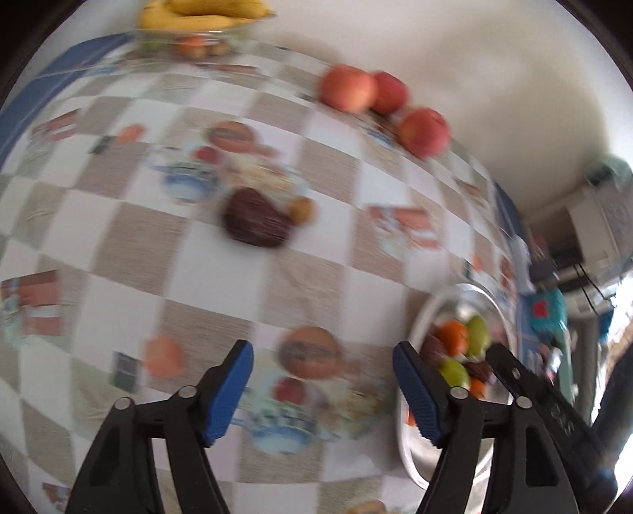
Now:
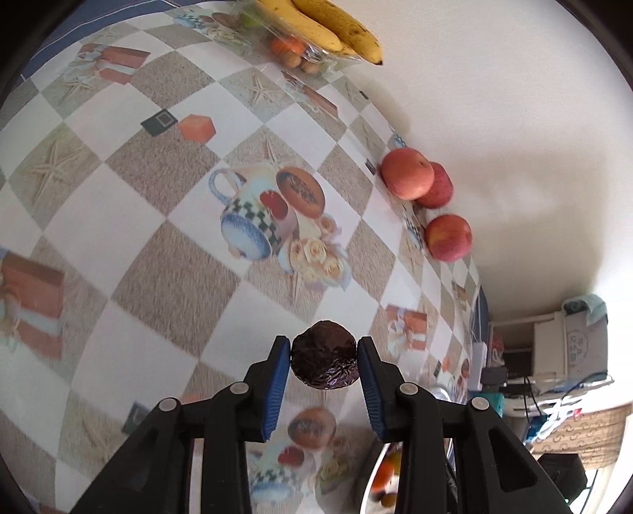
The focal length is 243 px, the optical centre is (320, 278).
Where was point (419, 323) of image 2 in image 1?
[419, 219]
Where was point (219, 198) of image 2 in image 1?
[157, 169]
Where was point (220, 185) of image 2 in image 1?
[156, 160]
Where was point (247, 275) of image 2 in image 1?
[195, 215]
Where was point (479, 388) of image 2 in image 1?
[531, 288]
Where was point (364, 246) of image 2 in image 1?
[316, 158]
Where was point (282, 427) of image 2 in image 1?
[265, 354]
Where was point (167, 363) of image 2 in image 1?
[138, 309]
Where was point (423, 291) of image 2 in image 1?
[413, 187]
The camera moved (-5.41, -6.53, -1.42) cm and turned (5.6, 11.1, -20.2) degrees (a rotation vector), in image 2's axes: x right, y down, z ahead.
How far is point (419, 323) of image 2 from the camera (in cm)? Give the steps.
Match in image 1: (419, 219)
Lens distortion: too large to triangulate
Depth by eye ≈ 29.2 cm
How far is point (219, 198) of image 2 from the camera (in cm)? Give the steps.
Match in image 1: (157, 169)
Lens distortion: too large to triangulate
Depth by eye ≈ 15.1 cm
